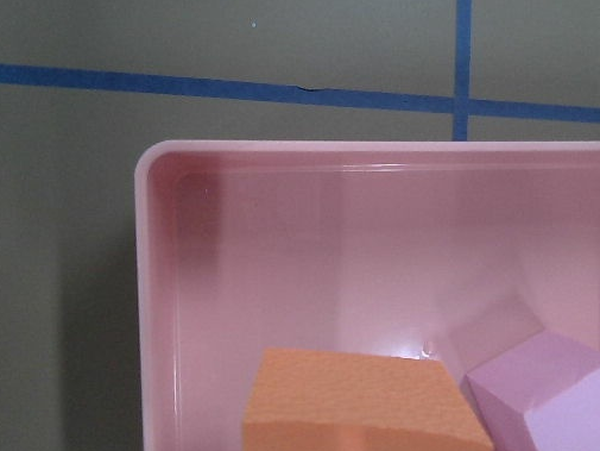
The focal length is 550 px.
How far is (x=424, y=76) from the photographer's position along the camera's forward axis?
0.330 meters

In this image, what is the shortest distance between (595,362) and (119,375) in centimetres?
26.6

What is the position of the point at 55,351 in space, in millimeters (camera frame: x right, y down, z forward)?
(-133, 68, 305)

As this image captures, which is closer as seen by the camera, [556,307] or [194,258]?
[194,258]

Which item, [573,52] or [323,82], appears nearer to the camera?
[323,82]

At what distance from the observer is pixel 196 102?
1.005 ft

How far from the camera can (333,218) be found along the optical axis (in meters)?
0.325

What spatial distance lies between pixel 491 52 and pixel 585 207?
0.391 feet

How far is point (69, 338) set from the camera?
30.5 cm

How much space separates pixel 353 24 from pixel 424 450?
25.5cm

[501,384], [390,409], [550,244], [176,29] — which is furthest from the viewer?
[550,244]

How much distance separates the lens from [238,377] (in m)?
0.323

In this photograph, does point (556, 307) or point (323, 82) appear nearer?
point (323, 82)

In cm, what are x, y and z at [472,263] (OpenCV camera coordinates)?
(10.8, 2.4, 34.5)

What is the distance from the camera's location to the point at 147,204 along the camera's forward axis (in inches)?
8.34

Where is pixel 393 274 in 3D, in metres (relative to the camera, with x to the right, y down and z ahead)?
(0.057, 0.030, 0.336)

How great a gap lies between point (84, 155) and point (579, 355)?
300 millimetres

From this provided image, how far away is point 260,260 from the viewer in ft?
1.048

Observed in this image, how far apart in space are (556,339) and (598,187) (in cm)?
10.4

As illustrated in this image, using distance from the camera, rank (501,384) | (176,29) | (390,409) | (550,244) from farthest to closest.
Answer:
1. (550,244)
2. (501,384)
3. (176,29)
4. (390,409)

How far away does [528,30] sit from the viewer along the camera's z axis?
340mm

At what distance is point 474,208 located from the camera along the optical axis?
0.342 metres

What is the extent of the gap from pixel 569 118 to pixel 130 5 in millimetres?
276
